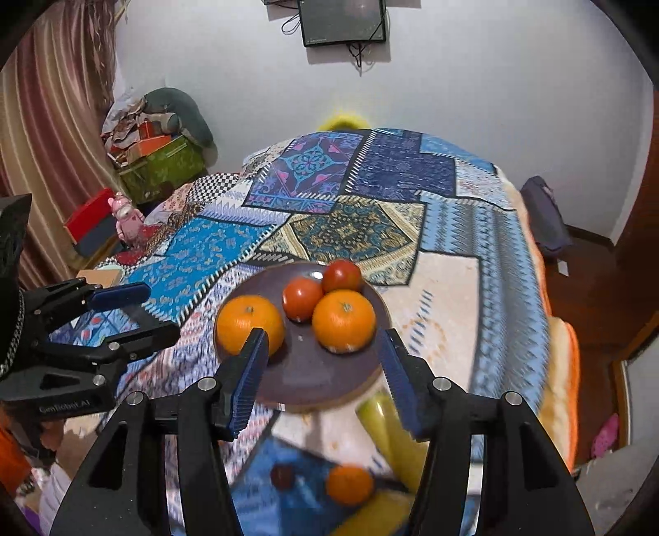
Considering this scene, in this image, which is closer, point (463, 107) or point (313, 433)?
point (313, 433)

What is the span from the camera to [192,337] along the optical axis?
27.8 cm

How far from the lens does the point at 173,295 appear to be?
328mm

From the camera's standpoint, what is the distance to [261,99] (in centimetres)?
118.3

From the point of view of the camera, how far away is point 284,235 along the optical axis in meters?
0.427

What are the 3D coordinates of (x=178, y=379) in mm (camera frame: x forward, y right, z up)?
(233, -159, -118)

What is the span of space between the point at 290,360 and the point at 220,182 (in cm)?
84.1

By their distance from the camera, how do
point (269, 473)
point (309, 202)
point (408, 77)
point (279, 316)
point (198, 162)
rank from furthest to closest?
point (198, 162), point (408, 77), point (309, 202), point (279, 316), point (269, 473)

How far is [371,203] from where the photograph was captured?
1.428 ft

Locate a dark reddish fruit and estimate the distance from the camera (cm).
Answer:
(282, 476), 16.4 cm

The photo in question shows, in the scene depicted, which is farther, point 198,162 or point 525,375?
point 198,162

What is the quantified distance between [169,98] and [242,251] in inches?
58.27

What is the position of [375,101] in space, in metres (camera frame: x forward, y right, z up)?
(1.064, 0.274, 0.877)

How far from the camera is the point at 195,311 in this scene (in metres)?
0.306

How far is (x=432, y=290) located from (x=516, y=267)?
13.3 centimetres

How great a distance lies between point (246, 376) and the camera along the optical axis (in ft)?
0.271

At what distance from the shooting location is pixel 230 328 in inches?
8.96

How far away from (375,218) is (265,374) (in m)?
0.295
